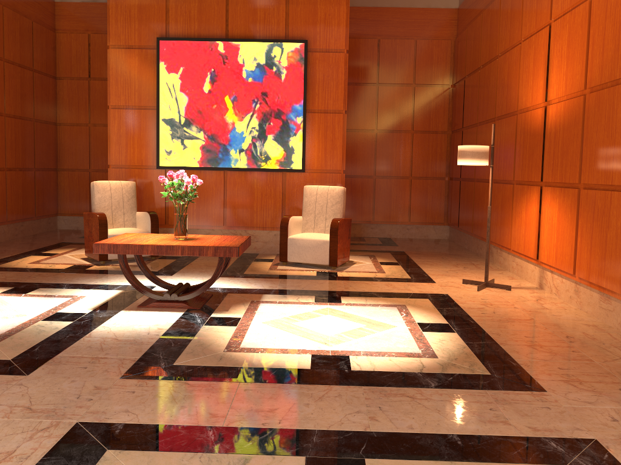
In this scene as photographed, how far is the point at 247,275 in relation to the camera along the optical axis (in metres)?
5.81

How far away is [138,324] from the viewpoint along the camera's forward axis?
391cm

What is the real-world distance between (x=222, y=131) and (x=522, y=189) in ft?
12.5

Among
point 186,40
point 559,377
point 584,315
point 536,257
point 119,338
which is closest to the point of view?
point 559,377

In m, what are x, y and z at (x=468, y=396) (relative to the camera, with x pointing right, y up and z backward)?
(0.82, -0.96, -2.78)

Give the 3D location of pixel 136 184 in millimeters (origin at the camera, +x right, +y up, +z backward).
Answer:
(-2374, 355, -7315)

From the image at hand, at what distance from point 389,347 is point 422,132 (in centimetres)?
643

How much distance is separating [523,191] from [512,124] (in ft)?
2.97

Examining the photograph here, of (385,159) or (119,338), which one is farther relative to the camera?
(385,159)

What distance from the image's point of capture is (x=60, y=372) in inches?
117

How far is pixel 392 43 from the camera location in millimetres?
9240

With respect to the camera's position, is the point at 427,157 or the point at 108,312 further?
the point at 427,157

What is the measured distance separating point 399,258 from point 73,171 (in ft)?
19.8

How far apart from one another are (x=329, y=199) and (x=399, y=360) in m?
3.58

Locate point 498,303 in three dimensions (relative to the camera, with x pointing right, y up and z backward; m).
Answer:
(1.68, -0.83, -4.81)

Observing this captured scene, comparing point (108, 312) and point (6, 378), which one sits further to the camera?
point (108, 312)

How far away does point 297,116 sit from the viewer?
714 centimetres

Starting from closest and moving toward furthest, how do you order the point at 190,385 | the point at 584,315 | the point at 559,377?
the point at 190,385, the point at 559,377, the point at 584,315

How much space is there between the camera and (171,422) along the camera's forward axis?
2.41m

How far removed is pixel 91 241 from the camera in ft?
21.0

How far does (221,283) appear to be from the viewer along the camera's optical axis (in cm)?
538

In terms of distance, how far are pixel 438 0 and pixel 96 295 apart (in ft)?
24.5

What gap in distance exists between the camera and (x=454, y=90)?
915 centimetres
